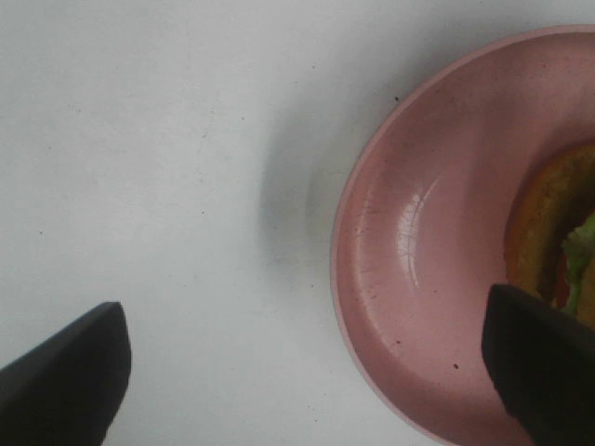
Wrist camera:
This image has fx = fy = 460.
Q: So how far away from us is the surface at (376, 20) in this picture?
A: The range from the camera to the surface at (376, 20) is 21.2 cm.
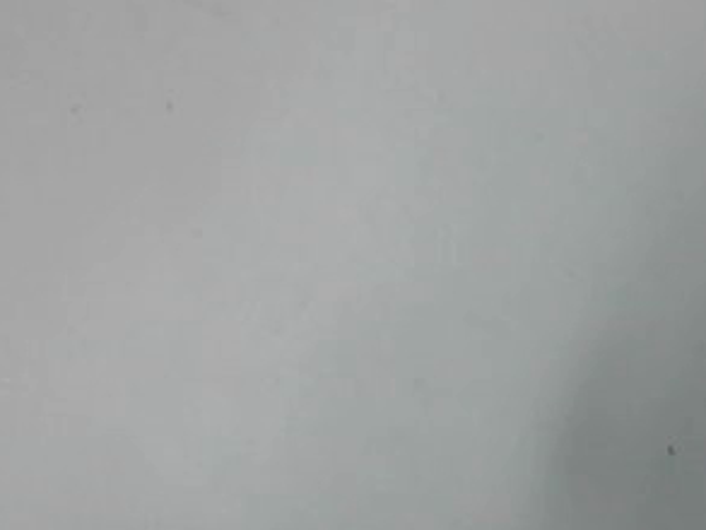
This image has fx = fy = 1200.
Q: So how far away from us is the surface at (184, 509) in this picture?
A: The range from the camera to the surface at (184, 509) is 25.3 cm.
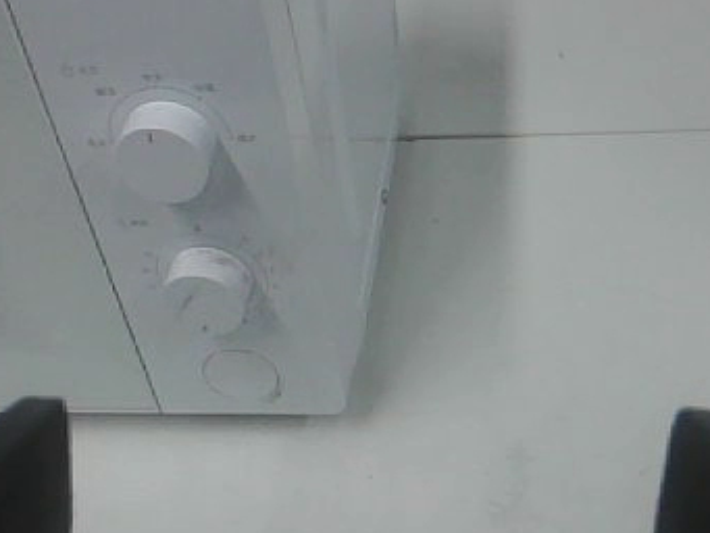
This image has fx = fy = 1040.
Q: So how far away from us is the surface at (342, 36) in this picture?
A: The range from the camera to the surface at (342, 36) is 47.8 cm.
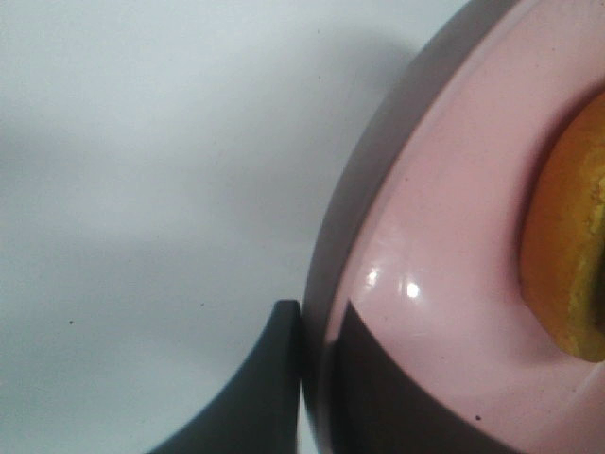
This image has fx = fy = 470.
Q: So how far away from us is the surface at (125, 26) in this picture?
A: The range from the camera to the surface at (125, 26) is 16.8 cm.
